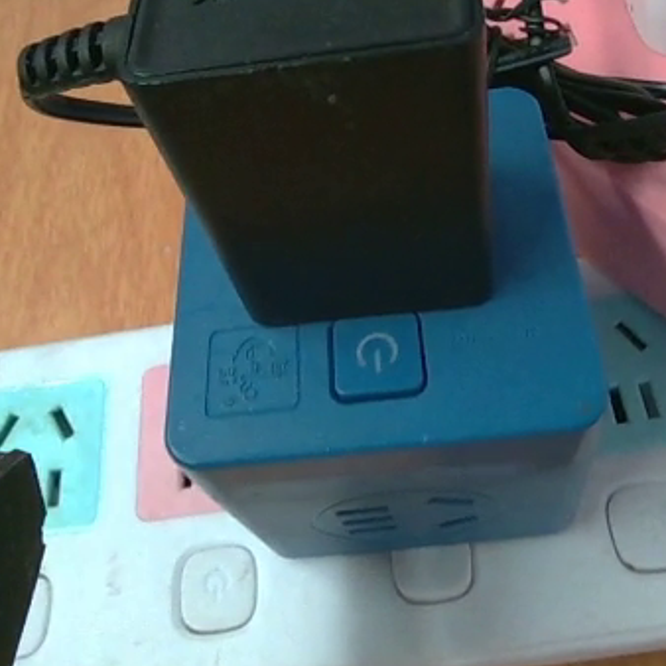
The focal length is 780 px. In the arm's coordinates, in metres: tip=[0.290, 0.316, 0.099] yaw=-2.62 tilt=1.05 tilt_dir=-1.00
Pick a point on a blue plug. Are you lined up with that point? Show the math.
Blue plug: pixel (379, 404)
Where the gripper would land if lowered straight down: (408, 579)
Offset right in the image ≈ 0.000 m
Offset up in the image ≈ 0.012 m
Image right, in the arm's axes = (cos(yaw), sin(yaw)) = (cos(-2.62), sin(-2.62)) = (-0.867, -0.498)
Image up, in the arm's axes = (-sin(yaw), cos(yaw)) = (0.498, -0.867)
Move = offset right × image right + offset up × image up = 0.000 × (-0.867, -0.498) + 0.012 × (0.498, -0.867) = (0.006, -0.010) m
Goal = tip + move = (0.290, 0.316) + (0.006, -0.010) = (0.296, 0.306) m
Distance to move = √(0.006² + (-0.010)²) = 0.012 m
Lined up (within 0.02 m)? 0.012 < 0.02, so yes
